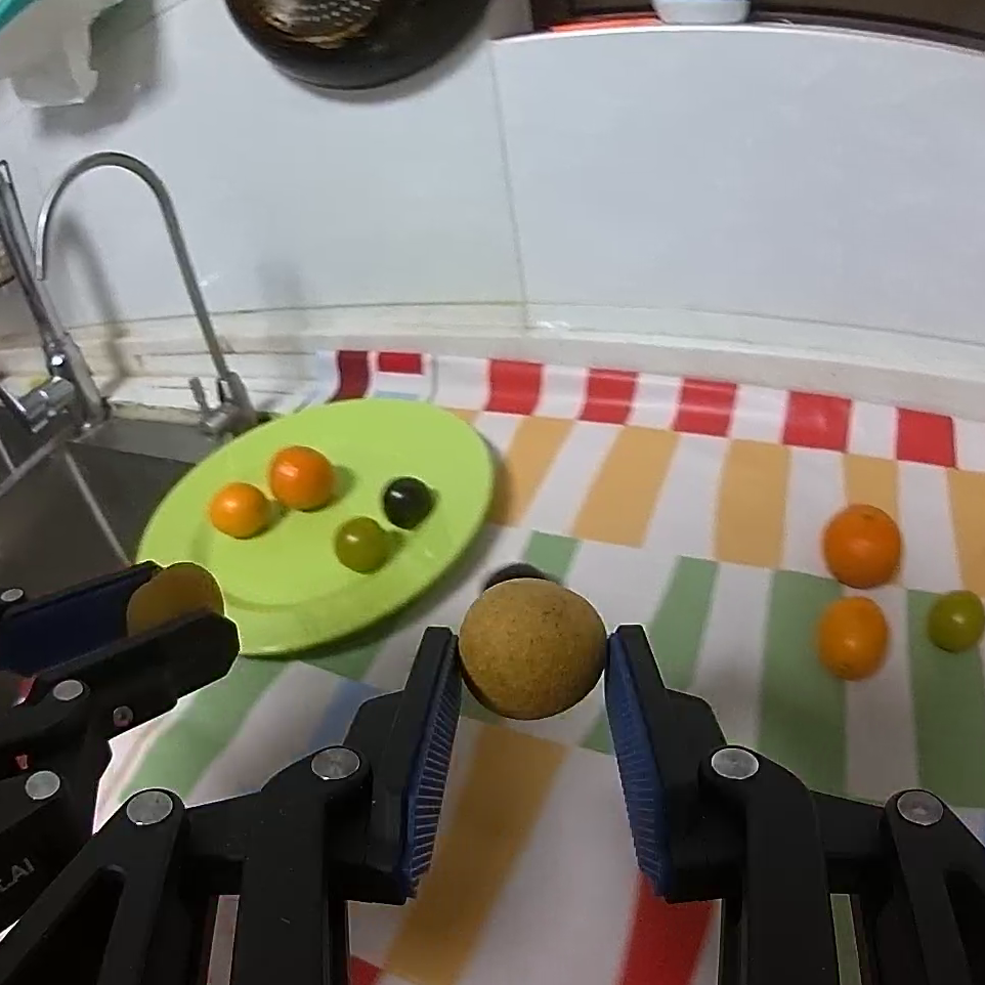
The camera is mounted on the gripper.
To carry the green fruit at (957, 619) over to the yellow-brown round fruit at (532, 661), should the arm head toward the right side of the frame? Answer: no
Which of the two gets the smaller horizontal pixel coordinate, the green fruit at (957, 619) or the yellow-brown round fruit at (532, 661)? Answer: the yellow-brown round fruit
